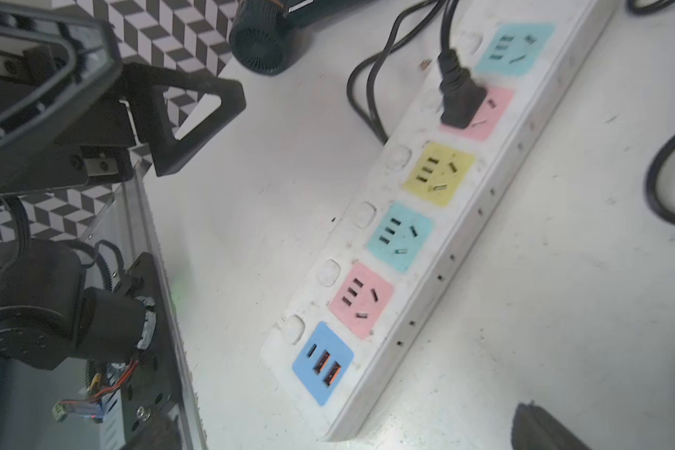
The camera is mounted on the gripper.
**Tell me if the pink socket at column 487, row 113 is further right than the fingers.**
Yes.

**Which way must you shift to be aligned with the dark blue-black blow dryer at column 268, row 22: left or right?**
left

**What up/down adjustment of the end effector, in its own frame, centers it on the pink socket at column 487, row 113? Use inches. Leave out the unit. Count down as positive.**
-2.0

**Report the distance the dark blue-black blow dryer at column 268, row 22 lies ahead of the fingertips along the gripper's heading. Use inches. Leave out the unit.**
14.1

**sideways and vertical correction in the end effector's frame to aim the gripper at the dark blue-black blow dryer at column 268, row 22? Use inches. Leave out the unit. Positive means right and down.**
(-2.6, -4.0)

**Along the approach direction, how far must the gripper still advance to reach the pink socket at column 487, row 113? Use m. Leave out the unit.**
0.155

